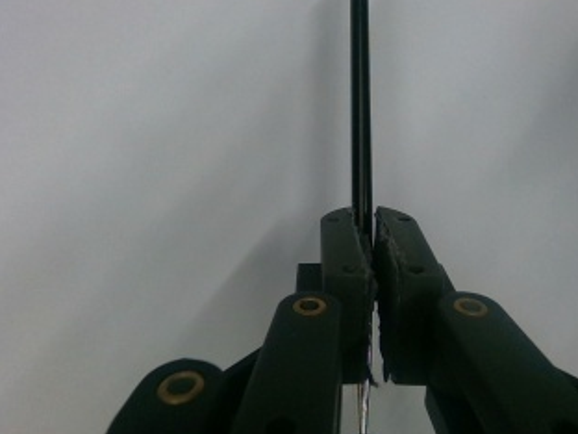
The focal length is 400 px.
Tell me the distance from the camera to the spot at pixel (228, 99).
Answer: ~14.4 cm.
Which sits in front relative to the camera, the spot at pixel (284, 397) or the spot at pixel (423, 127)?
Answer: The spot at pixel (284, 397).
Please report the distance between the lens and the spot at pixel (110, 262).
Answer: ~13.6 cm.
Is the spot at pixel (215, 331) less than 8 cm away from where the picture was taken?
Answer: No.
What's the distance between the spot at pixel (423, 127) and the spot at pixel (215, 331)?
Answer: ~9.6 cm.
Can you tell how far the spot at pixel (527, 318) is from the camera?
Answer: ~11.9 cm.
